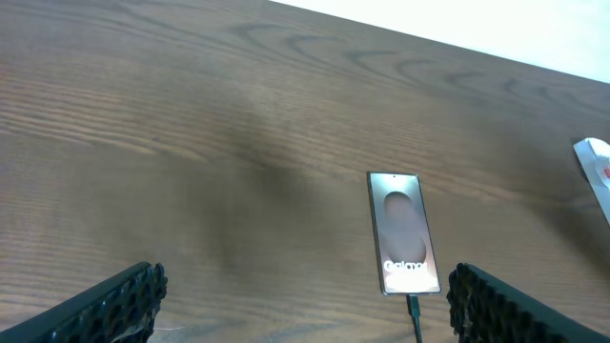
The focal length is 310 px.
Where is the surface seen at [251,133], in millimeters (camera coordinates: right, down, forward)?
(-77, -52, 425)

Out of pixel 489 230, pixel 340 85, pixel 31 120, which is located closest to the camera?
pixel 31 120

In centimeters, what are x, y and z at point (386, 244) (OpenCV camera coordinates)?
(10.0, 9.2, 39.3)

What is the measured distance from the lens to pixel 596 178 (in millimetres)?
534

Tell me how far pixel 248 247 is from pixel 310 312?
100 mm

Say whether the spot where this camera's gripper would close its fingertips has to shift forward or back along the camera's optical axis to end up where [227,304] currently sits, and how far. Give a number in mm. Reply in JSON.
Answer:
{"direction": "forward", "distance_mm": 230}

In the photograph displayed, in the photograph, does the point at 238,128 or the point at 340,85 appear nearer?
the point at 238,128

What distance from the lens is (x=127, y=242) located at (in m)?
0.328

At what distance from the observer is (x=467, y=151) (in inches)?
20.06

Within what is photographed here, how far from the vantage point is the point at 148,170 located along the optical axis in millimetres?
368

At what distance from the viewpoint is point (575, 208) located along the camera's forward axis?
50.9 centimetres

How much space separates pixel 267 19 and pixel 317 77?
5.75 inches

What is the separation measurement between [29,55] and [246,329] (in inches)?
17.37

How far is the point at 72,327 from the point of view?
0.211 feet

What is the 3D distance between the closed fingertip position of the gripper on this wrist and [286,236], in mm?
282

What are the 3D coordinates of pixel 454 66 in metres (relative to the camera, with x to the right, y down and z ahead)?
(0.289, -0.209, 0.607)

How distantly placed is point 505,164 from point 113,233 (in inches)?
22.79

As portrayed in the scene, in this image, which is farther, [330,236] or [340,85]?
[340,85]

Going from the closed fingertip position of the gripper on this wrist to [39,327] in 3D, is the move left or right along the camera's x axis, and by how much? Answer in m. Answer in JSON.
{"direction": "left", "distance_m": 0.051}

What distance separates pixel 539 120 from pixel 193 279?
66.9cm

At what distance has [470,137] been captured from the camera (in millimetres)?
527

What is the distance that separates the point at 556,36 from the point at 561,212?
0.370 m

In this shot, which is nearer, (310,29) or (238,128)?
(238,128)

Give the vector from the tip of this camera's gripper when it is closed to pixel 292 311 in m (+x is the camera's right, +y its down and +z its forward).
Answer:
(-0.016, 0.118, 0.242)

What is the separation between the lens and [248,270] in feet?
1.133

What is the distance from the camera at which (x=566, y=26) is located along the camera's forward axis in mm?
595

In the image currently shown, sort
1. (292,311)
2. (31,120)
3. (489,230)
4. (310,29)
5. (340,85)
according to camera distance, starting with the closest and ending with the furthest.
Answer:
1. (292,311)
2. (31,120)
3. (489,230)
4. (340,85)
5. (310,29)
